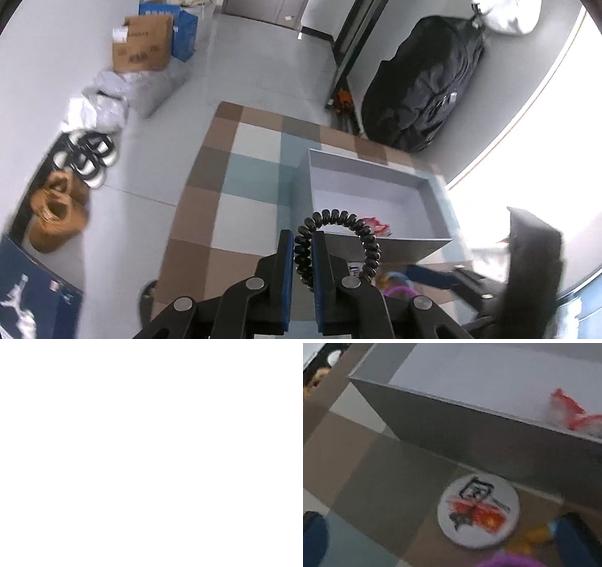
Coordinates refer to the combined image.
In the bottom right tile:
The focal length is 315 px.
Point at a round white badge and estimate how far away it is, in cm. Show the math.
Pixel: (478, 513)
Endpoints: (436, 511), (520, 511)
Size in the image = 520 − 436 = 84 px
Physical size ≈ 4.2 cm
Distance = focal length × physical size / size in the image = 315 × 4.2 / 84 = 15.8 cm
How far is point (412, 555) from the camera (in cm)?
15.7
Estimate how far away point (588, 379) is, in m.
0.177
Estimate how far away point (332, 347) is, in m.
1.021
